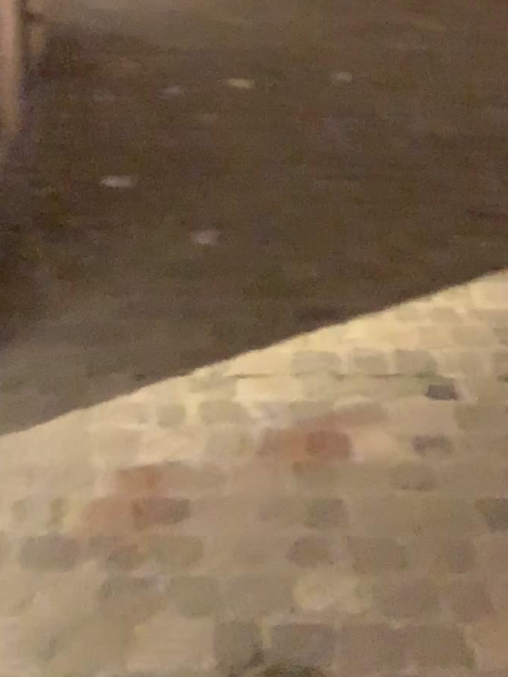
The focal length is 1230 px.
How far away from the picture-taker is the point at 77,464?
227cm

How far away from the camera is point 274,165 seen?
3.57 meters

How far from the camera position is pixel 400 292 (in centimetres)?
289

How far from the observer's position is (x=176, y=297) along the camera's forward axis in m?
2.84

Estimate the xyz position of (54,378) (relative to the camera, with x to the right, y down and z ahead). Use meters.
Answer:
(-0.40, 0.08, 2.52)

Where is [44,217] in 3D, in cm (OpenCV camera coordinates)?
(-55, -32, 320)

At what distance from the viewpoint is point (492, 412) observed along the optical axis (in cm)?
245

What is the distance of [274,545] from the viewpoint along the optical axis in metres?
2.09

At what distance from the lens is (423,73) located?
14.4 feet

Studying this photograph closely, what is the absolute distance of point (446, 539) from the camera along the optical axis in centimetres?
211

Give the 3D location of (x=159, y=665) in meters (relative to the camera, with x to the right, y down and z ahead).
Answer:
(-0.14, 0.47, 1.85)

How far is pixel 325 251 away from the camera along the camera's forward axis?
3071mm
